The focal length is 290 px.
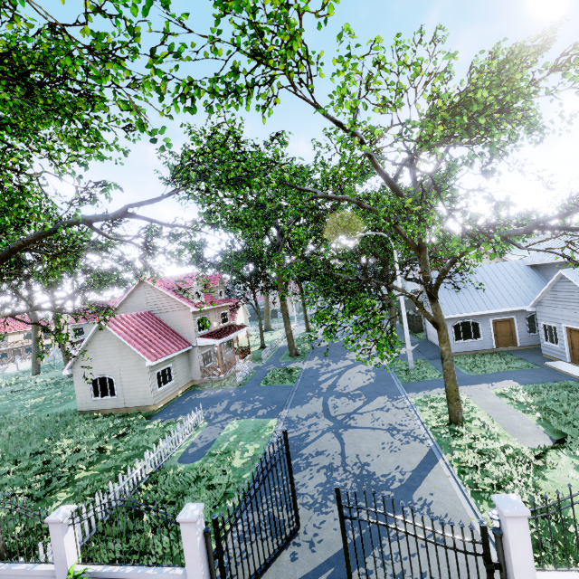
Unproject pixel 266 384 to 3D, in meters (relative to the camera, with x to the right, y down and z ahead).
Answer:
(-1.73, 7.16, 21.72)

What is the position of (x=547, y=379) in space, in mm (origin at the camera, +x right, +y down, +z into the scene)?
(13787, 4805, 15453)

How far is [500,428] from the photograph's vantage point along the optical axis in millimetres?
11883

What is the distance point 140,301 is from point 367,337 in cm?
2114

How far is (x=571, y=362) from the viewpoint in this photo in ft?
54.6

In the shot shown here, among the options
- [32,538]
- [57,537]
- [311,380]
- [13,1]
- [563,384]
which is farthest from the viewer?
[311,380]

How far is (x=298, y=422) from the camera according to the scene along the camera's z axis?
49.6 feet

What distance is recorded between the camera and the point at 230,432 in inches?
586

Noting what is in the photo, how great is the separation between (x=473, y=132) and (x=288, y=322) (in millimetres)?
22998

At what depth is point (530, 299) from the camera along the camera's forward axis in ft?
68.1

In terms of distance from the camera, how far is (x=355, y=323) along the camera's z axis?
11.1m

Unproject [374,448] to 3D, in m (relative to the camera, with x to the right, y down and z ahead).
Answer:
(3.48, 6.53, 11.90)

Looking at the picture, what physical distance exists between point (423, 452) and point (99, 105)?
16971mm

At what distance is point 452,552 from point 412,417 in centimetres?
719

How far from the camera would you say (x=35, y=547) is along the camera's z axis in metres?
9.19

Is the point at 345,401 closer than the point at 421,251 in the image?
No

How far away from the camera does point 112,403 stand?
19922 millimetres

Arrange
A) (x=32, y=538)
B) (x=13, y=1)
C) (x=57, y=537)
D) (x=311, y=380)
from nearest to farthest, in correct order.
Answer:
(x=13, y=1)
(x=57, y=537)
(x=32, y=538)
(x=311, y=380)

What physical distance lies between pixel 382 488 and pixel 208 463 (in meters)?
6.99

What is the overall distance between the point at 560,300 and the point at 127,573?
22549 millimetres

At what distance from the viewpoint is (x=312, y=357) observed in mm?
28625

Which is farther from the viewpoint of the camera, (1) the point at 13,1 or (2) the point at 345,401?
(2) the point at 345,401
